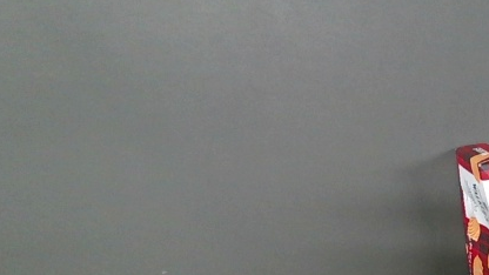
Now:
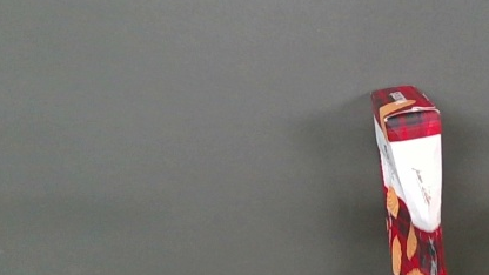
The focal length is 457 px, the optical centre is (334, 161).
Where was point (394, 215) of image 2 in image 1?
[475, 239]
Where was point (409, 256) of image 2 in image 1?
out of view
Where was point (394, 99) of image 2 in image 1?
[478, 152]
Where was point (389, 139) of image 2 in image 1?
[481, 178]
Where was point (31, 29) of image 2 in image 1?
[216, 107]
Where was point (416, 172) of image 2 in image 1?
out of view
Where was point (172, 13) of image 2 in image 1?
[315, 95]
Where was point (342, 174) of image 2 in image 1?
[433, 209]
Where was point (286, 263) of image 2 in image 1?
out of view
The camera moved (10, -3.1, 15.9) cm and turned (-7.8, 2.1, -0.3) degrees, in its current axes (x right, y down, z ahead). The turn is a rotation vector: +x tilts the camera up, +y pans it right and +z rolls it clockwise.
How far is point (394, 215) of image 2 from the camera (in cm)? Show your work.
Match in image 1: (475, 239)
Lens distortion: small
With the camera's turn undone = (475, 239) rotated by (7.8, -2.1, 0.3) degrees = (455, 176)
Disparity in x = 455 - 394 = 61 px
Pixels from centre = 455 - 334 = 121 px
Depth = (focal length · move right - pixels from centre · move ahead) / disparity = (457 · 10 - 121 · 15.9) / 61 = (4570 - 1923.9) / 61 = 2646.1 / 61 = 43.4 cm
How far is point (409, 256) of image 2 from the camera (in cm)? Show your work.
Match in image 1: out of view, so can't triangulate
Depth ≈ 38.7 cm
